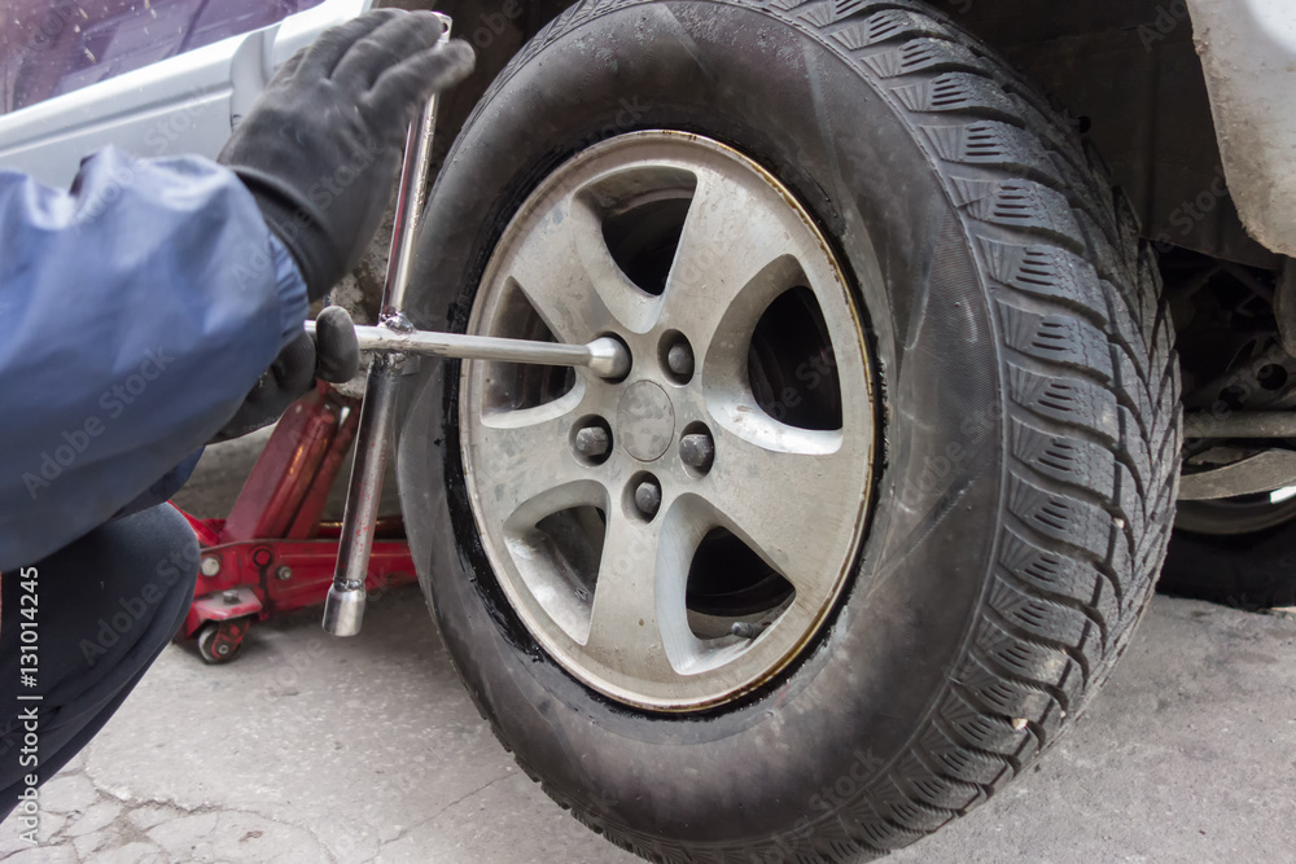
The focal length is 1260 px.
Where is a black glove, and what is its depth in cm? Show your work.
Pixel: (341, 134)
Edges: (281, 240), (408, 12)
Span in the image = sqrt((408 - 281)^2 + (240 - 12)^2) = 261 px
True span: about 15.1 cm
Depth = focal length * true span / span in the image = 1260 * 15.1 / 261 = 72.9 cm
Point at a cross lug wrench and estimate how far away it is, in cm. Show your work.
Pixel: (389, 373)
Edges: (347, 632), (446, 16)
Span in the image = sqrt((446 - 347)^2 + (632 - 16)^2) = 624 px
True span: about 43.9 cm
Depth = focal length * true span / span in the image = 1260 * 43.9 / 624 = 88.6 cm
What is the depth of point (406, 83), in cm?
75.3
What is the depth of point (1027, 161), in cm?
80.7
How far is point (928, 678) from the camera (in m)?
0.81
